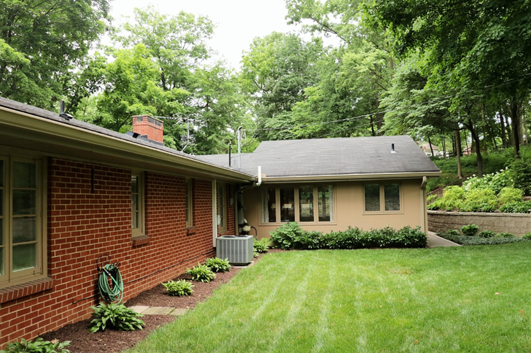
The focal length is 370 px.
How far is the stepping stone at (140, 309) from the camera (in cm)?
534.4
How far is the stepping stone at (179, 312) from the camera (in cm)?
527.0
